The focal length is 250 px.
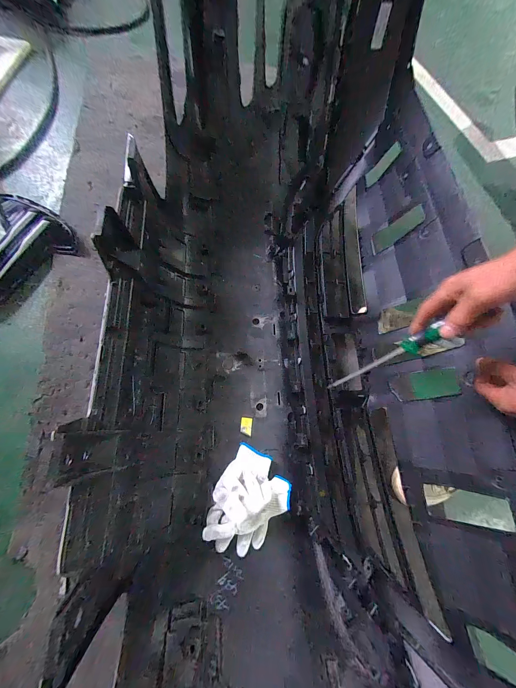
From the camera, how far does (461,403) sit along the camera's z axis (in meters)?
0.472

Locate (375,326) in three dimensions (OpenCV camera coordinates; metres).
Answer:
(0.306, -0.046, 0.652)

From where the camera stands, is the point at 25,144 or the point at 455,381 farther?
the point at 25,144

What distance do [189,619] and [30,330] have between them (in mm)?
703

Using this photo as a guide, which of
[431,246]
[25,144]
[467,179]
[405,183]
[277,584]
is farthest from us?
[467,179]

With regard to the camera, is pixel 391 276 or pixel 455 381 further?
pixel 391 276

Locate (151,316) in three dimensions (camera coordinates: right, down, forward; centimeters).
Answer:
(-24.8, -6.4, 58.2)

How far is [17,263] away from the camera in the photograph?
2.221 feet

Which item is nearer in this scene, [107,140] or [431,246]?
[431,246]

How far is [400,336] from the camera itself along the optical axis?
62.8 cm

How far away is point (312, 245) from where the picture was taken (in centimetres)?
73.0

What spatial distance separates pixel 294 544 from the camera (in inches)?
19.86

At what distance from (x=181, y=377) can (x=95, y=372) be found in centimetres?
19.7

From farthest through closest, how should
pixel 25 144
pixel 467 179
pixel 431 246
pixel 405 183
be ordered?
1. pixel 467 179
2. pixel 25 144
3. pixel 405 183
4. pixel 431 246

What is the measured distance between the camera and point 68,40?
1.060m

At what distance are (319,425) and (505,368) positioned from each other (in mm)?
352

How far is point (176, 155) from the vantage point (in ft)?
2.219

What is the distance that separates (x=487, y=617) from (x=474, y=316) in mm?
477

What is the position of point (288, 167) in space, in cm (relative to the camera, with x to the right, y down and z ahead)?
(9.2, -52.9, 74.8)

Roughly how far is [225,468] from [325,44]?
1059 mm

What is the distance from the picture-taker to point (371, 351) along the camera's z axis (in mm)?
644

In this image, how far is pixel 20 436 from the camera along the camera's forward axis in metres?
0.558

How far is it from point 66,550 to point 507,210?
1697 millimetres
